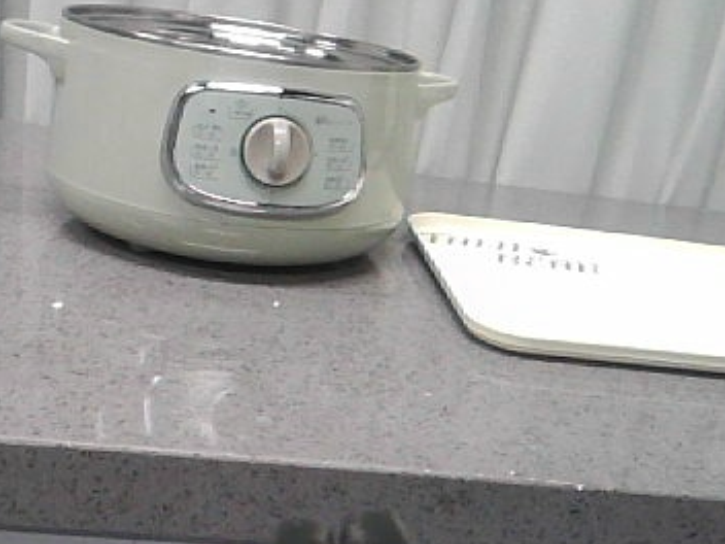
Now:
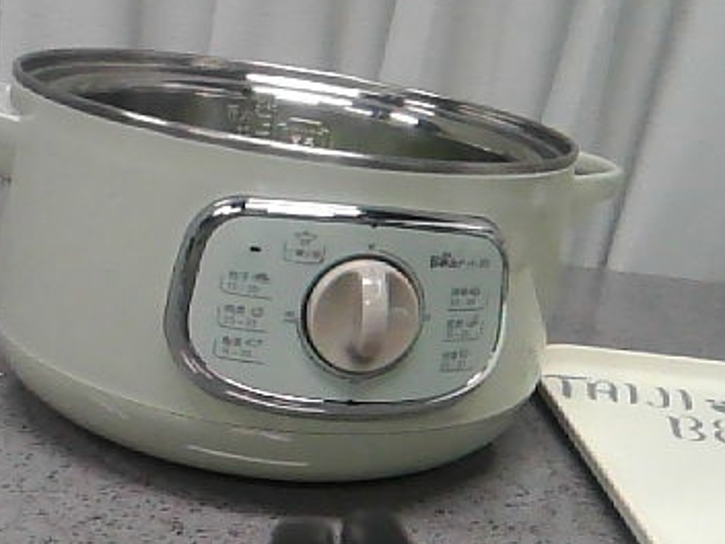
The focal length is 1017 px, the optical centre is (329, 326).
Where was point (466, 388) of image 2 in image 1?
[343, 201]
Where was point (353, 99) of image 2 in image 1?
[281, 40]
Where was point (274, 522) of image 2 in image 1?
[231, 285]
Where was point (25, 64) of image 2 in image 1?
[70, 10]
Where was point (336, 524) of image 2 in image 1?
[269, 288]
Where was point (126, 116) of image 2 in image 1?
[134, 34]
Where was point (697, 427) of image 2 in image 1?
[515, 258]
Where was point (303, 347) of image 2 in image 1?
[241, 169]
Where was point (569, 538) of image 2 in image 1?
[409, 300]
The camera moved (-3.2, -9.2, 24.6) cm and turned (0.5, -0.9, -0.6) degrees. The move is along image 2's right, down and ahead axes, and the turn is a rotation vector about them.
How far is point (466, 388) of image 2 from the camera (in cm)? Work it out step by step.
Same point in image 1: (343, 201)
Lens distortion: small
Without the rotation = (343, 201) rotated by (-0.5, 0.9, 0.6) degrees = (360, 210)
Disparity in y = 210 - 388 = -178 px
Pixels from centre = 210 - 326 = -116 px
Depth = (focal length * move down - pixels from centre * move ahead) / disparity = (1017 * (-9.2) - (-116) * 24.6) / (-178) = (-9356.4 - (-2853.6)) / (-178) = -6502.8 / (-178) = 36.5 cm
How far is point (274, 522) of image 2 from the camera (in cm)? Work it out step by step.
Same point in image 1: (231, 285)
Lens distortion: small
Without the rotation = (231, 285) rotated by (-0.5, 0.9, 0.6) degrees = (248, 293)
Disparity in y = 293 - 522 = -229 px
Pixels from centre = 293 - 326 = -33 px
Depth = (focal length * move down - pixels from centre * move ahead) / disparity = (1017 * (-9.2) - (-33) * 24.6) / (-229) = (-9356.4 - (-811.8)) / (-229) = -8544.6 / (-229) = 37.3 cm
